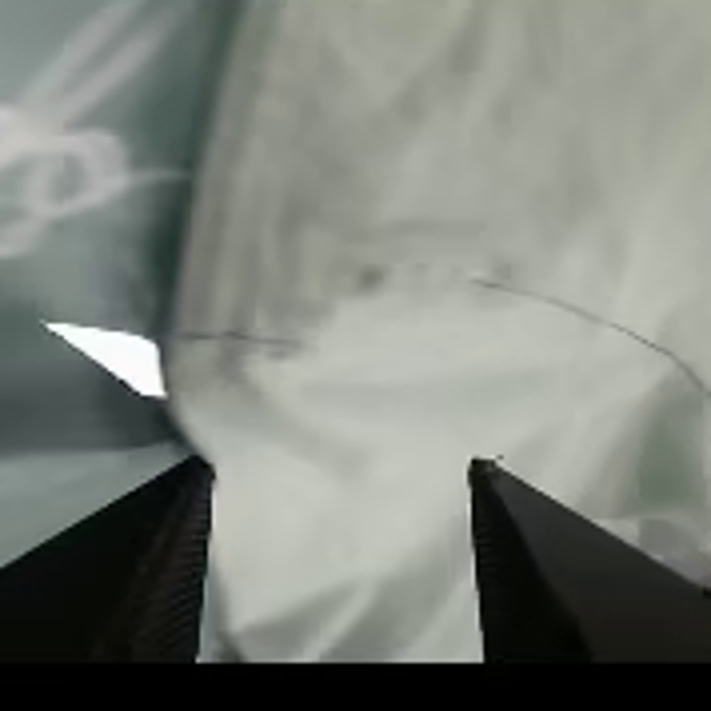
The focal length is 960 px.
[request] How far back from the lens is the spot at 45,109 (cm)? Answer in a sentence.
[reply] From the viewpoint of this photo, the spot at 45,109 is 12.9 centimetres away.
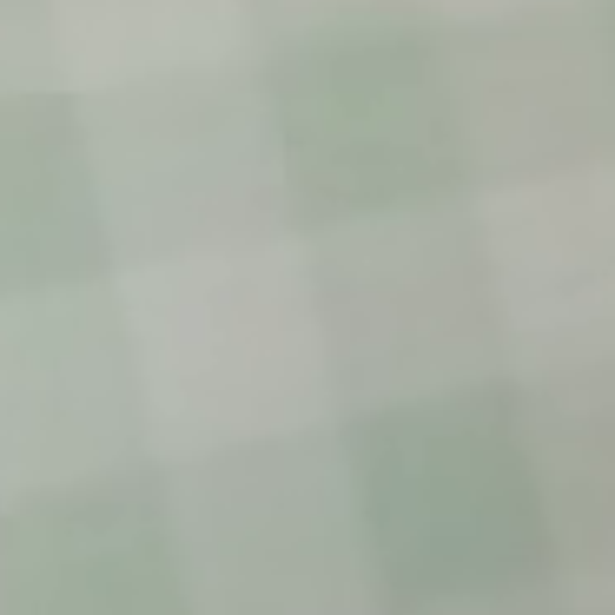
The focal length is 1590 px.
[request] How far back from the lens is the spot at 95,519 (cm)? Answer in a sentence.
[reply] From the viewpoint of this photo, the spot at 95,519 is 31.9 centimetres away.
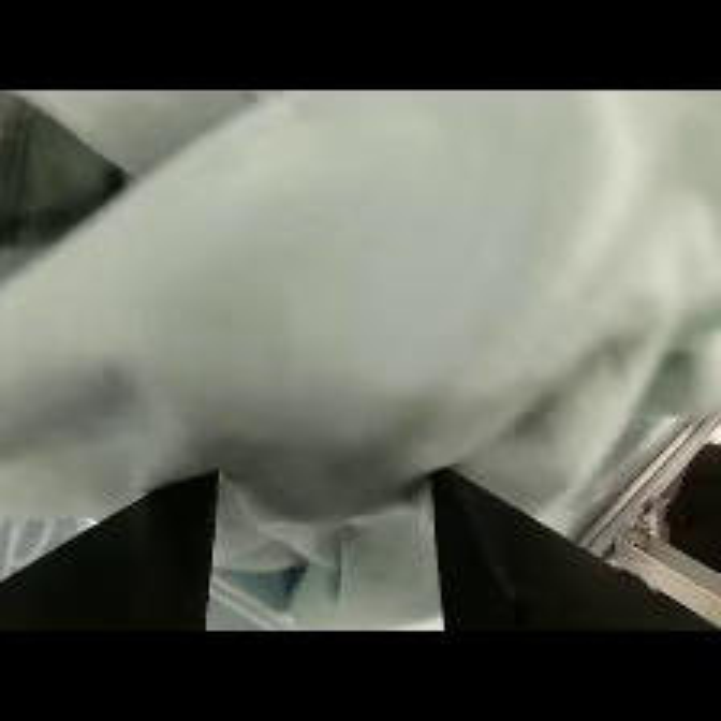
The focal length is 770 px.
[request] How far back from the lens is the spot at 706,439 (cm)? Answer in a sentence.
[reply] From the viewpoint of this photo, the spot at 706,439 is 57.7 centimetres away.
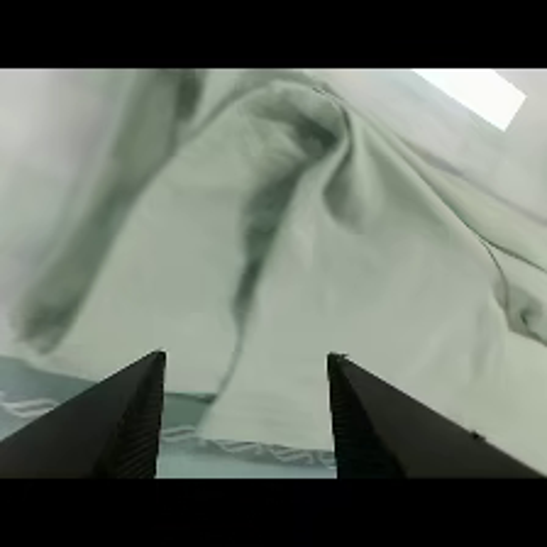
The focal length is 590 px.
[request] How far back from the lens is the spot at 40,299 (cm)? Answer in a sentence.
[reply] From the viewpoint of this photo, the spot at 40,299 is 25.5 centimetres away.
